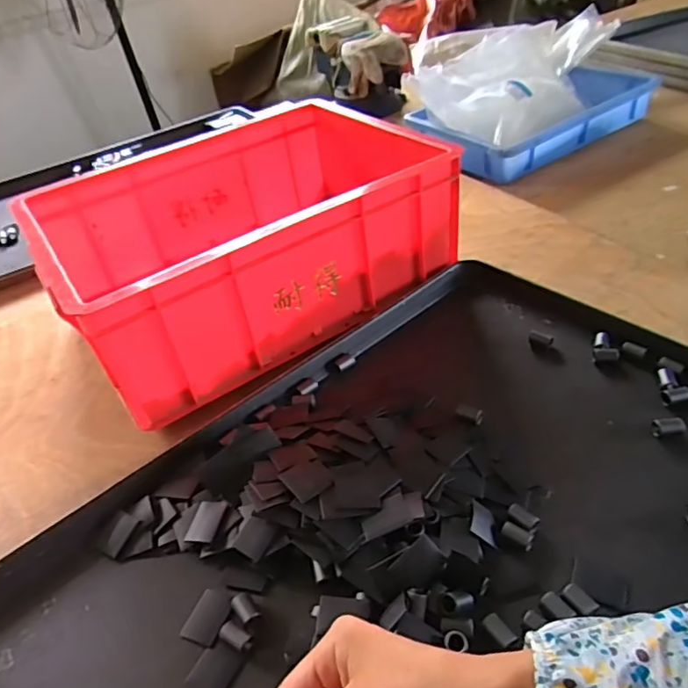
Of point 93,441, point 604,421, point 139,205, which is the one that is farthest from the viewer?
point 139,205

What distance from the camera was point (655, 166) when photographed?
87.3 centimetres

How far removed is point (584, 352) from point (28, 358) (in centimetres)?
60.7

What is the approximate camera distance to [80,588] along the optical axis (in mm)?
422

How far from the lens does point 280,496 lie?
16.32 inches

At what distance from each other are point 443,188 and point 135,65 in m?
2.23

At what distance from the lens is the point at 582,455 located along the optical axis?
0.45 m

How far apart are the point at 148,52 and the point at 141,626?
8.931 ft

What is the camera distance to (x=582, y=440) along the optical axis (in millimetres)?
463

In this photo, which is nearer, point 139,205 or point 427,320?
point 427,320

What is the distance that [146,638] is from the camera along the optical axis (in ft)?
1.27

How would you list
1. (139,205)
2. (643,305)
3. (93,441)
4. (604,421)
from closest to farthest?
(604,421) → (93,441) → (643,305) → (139,205)

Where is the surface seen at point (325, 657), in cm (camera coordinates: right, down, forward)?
(-0.9, 16.0, 28.9)

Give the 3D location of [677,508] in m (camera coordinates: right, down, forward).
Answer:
(0.243, 0.120, 0.410)

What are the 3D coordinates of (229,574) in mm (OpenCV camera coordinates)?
(-83, 167, 413)

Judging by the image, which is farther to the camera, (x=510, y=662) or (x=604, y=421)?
(x=604, y=421)

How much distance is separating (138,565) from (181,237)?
1.492 feet

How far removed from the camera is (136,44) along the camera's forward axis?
247.9 cm

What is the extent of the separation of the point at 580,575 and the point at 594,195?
62.0 cm

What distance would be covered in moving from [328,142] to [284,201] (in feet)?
0.34

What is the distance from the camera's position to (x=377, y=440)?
0.46m

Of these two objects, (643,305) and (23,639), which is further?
(643,305)

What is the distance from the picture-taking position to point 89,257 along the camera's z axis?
0.70 meters
